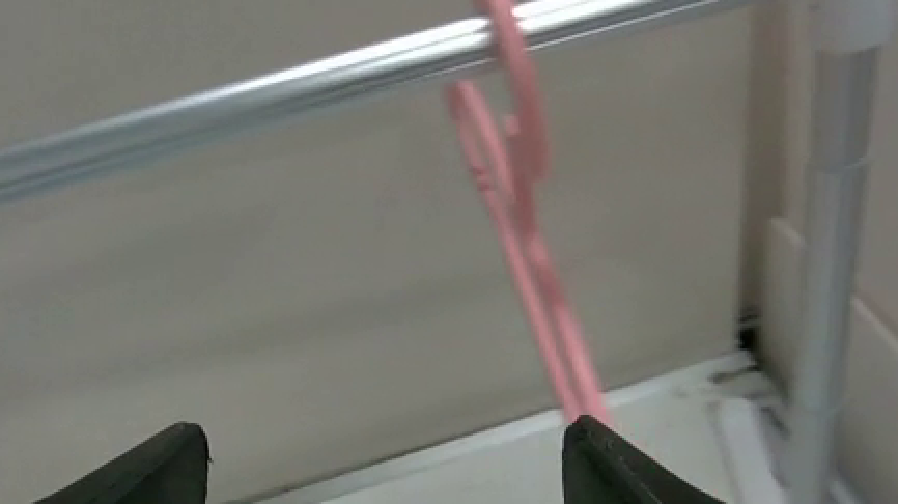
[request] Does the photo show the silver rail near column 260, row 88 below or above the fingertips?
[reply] Above.
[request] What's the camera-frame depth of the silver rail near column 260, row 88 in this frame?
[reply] 27.1 cm.
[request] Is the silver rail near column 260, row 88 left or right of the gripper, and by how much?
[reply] Left 4.4 cm.
